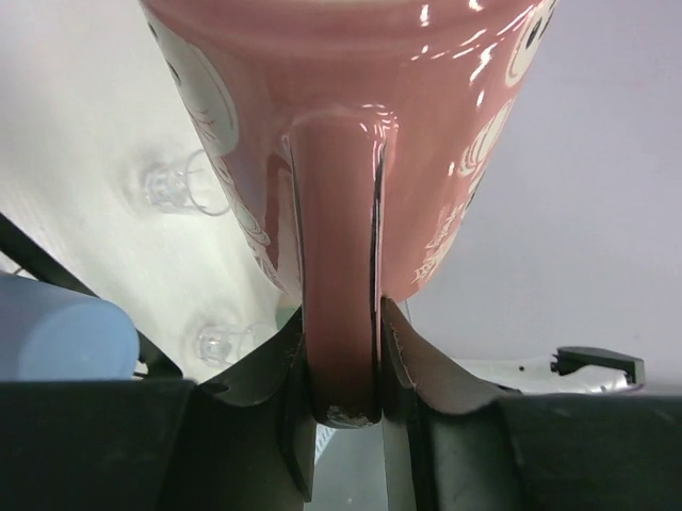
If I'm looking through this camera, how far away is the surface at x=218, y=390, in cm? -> 7.2 cm
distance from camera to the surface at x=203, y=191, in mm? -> 441 mm
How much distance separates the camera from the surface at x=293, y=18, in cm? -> 8.3 cm
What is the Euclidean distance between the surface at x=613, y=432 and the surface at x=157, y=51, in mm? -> 501 mm
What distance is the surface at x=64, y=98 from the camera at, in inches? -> 13.6 in
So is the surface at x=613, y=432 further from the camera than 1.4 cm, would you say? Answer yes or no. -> yes
